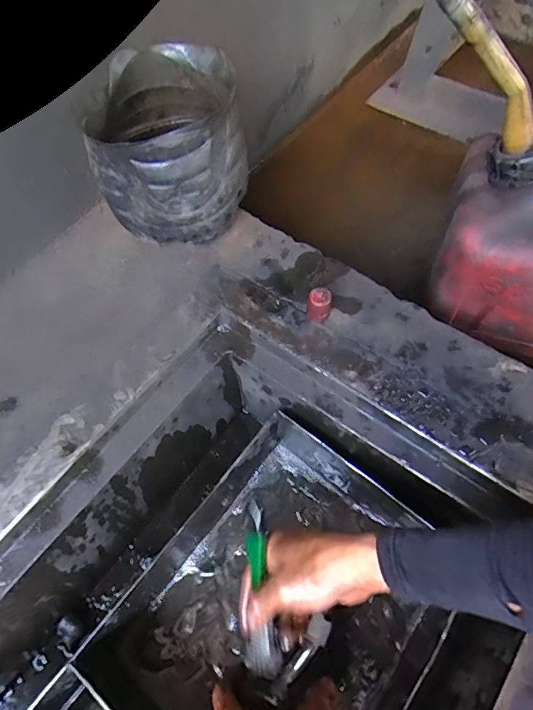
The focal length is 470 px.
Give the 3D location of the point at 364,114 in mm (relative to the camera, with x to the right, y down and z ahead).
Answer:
(189, -462, 894)

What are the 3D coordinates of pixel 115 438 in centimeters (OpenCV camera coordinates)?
(-15.7, 8.7, 48.3)

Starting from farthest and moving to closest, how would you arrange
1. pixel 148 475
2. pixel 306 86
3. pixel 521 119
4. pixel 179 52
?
pixel 306 86 → pixel 148 475 → pixel 179 52 → pixel 521 119

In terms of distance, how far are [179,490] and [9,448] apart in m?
0.23

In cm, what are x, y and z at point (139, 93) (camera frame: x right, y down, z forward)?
(-15.0, -30.9, 55.0)

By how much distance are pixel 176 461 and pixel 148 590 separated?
6.15 inches

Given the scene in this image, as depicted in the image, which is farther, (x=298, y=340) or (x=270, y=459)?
(x=270, y=459)

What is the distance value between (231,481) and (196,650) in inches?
7.69

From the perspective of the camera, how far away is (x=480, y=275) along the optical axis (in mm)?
511

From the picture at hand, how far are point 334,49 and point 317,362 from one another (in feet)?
2.27

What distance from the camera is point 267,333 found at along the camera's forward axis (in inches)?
20.27

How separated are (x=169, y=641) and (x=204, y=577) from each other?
77mm

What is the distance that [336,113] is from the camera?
0.90 metres

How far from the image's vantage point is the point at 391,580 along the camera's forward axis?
1.198 ft

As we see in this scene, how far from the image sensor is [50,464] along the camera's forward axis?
1.489 feet

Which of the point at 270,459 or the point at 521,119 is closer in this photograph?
the point at 521,119

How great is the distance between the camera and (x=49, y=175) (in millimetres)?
567

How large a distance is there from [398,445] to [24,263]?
48.5 centimetres

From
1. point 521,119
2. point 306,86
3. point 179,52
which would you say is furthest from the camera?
point 306,86

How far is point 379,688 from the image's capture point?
51.5cm

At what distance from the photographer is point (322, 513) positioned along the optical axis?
0.62 metres

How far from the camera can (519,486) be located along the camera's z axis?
42.4 centimetres

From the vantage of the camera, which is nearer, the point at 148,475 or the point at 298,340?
the point at 298,340
